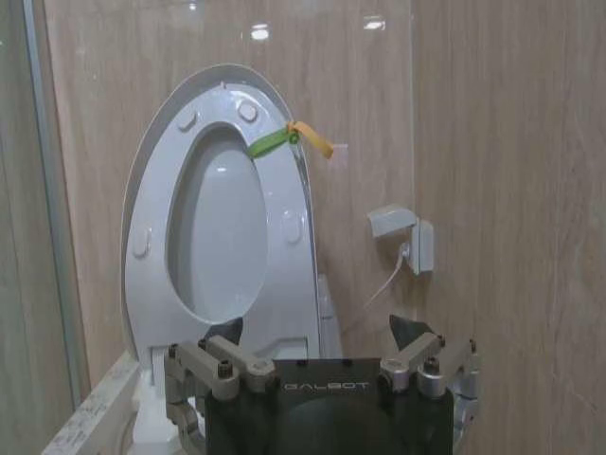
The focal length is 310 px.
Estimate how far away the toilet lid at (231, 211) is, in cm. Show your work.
Actual size ≈ 37.1 cm
Edges: (123, 218), (310, 207)
Apparent size = √((310 − 123)² + (218 − 207)²) = 187 px
Depth = focal length × actual size ÷ apparent size = 310 × 37.1 ÷ 187 = 61.5 cm
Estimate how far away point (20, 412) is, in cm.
83.8
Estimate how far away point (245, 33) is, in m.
0.882
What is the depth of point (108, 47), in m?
0.899
